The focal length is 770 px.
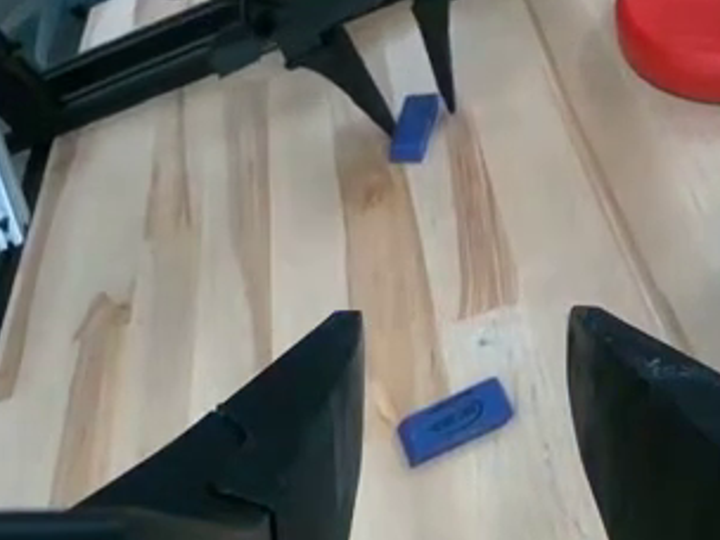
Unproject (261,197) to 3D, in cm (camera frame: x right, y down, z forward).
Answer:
(-5.9, -4.4, 47.5)

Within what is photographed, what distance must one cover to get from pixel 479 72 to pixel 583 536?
0.927ft

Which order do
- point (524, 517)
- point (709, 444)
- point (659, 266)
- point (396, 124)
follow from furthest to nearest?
point (396, 124)
point (659, 266)
point (524, 517)
point (709, 444)

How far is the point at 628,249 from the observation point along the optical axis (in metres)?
0.353

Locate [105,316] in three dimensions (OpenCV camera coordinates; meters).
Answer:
(-0.148, 0.026, 0.465)

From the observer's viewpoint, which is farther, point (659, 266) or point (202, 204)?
point (202, 204)

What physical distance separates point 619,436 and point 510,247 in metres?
0.297

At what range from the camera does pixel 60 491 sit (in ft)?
1.315

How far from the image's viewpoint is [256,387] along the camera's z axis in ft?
0.270

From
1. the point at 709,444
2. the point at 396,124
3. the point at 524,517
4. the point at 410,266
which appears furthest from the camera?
the point at 396,124

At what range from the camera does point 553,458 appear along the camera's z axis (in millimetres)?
312

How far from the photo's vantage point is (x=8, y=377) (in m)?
0.465

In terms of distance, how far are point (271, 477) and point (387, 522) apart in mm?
274

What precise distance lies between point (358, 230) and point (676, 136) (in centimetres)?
17.3

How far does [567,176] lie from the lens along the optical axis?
1.286 ft

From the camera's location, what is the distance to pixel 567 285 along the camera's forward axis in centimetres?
35.5

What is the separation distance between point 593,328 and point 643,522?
0.082 feet

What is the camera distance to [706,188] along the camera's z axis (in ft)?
1.165

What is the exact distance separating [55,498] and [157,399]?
67mm

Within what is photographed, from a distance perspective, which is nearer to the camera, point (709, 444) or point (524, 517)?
point (709, 444)

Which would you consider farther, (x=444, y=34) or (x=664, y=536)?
(x=444, y=34)

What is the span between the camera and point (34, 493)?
407 mm

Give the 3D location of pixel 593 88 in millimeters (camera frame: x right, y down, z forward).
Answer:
(130, -101, 421)
